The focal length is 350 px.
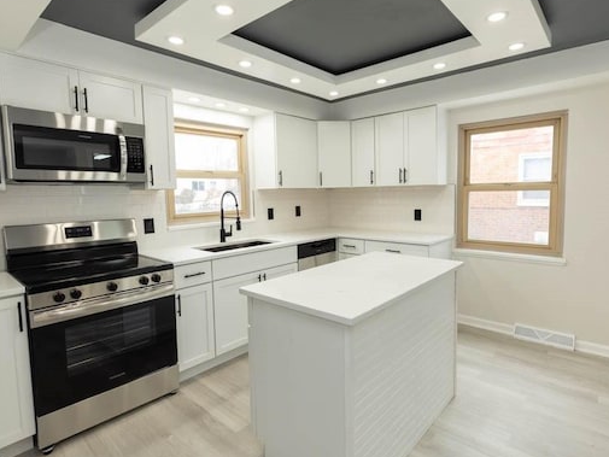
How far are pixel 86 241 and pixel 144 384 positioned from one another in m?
1.07

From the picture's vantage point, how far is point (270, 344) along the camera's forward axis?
5.61ft

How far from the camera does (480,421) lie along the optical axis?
211cm

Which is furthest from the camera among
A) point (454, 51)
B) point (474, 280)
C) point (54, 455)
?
point (474, 280)

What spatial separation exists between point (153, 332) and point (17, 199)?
1224 millimetres

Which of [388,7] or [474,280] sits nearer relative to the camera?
[388,7]

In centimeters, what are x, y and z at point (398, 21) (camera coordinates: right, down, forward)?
(65, -143, 235)

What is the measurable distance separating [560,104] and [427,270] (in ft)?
7.09

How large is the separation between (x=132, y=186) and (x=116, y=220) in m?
0.28

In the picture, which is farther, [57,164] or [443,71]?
[443,71]

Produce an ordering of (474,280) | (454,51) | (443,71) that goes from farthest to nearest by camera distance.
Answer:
(474,280) > (443,71) > (454,51)

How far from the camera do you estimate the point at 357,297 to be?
1.60 metres

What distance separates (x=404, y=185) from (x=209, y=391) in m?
2.60

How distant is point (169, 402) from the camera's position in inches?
98.3

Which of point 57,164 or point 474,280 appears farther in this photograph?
point 474,280

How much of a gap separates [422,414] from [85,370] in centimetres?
197

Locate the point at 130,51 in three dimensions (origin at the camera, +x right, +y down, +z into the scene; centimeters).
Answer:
(-130, -134, 270)

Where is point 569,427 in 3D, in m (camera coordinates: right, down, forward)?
(1.57, 1.18, 2.01)

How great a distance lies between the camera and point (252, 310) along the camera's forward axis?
70.0 inches

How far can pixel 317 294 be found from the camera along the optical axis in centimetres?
165

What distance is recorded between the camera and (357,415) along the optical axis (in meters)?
1.47

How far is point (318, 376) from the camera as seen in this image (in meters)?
1.51

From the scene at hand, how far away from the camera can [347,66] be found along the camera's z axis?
321 cm
